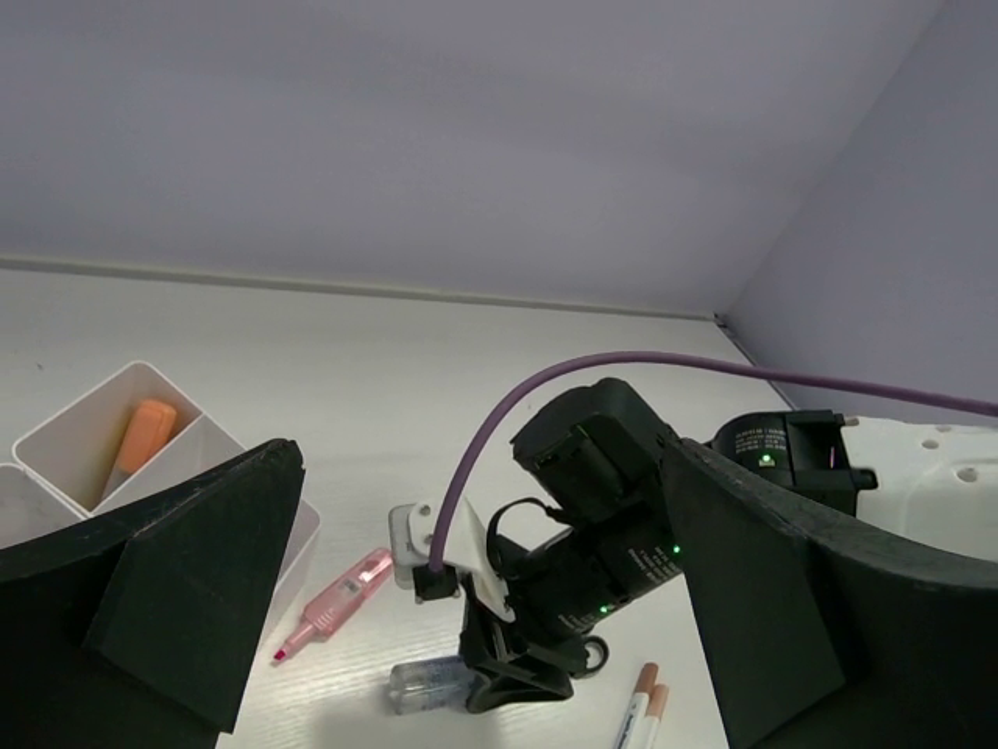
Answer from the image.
Prompt: Between the claim that the white pen @ x=649, y=671 is further left than the pink marker @ x=328, y=612 and the claim that the pink marker @ x=328, y=612 is further left than the white pen @ x=649, y=671, which is mistaken, the first claim or the second claim?
Response: The first claim.

Prompt: If a tool sweeps the white pen @ x=649, y=671 rightward in the camera image, does the white pen @ x=649, y=671 get closer to the pink marker @ x=328, y=612?
Response: No.

